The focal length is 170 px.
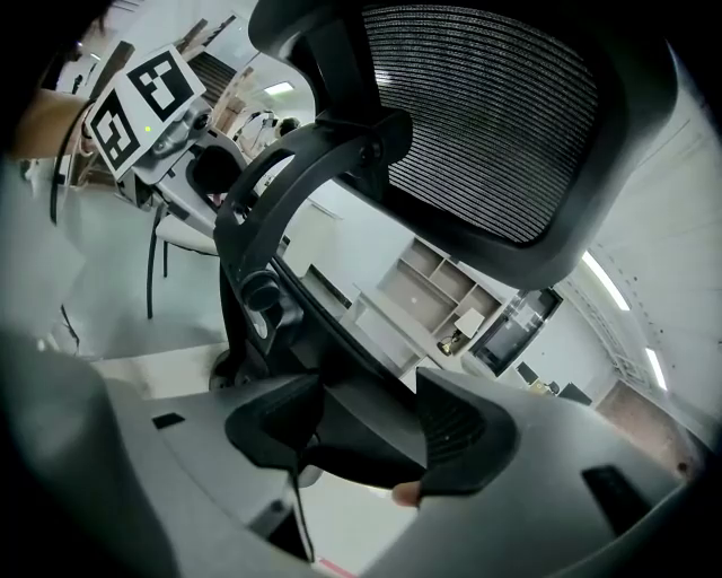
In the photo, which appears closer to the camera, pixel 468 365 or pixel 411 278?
pixel 411 278

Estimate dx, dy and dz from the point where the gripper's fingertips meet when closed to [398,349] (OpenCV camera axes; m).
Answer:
(0.322, 0.496, 1.354)

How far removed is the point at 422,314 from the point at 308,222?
1.309m

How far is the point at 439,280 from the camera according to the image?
1336 mm

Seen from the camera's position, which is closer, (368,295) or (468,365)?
(368,295)

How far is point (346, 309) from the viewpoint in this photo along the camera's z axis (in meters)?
1.797

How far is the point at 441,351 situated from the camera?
1152 millimetres

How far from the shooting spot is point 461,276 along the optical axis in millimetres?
1248

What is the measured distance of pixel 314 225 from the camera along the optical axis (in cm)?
148.8

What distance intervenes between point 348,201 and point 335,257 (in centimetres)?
62.4

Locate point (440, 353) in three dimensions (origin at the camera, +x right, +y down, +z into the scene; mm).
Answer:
(544, 467, 1106)

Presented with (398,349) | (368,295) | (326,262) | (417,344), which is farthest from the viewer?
(326,262)

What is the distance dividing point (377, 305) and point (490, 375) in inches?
163.13

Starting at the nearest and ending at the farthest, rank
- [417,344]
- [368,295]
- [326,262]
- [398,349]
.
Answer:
1. [417,344]
2. [368,295]
3. [398,349]
4. [326,262]

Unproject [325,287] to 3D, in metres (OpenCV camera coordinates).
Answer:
(-0.429, -0.007, 1.898)

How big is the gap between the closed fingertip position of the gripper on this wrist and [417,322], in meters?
1.420

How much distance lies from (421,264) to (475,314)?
1.929ft

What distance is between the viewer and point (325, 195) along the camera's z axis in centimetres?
186.4

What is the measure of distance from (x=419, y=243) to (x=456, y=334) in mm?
801

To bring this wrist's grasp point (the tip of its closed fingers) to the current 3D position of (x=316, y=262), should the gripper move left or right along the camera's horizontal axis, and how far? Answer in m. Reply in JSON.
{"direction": "left", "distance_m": 0.523}

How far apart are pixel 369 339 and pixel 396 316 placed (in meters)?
0.472

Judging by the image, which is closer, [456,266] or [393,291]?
[456,266]

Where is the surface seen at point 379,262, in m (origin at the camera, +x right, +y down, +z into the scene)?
(0.145, -0.230, 1.524)

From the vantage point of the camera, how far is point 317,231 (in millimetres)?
1532

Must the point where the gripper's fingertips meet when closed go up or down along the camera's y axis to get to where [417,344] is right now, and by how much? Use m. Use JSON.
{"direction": "down", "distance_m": 0.314}

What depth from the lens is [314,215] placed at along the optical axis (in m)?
1.450

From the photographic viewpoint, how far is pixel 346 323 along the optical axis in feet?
4.953
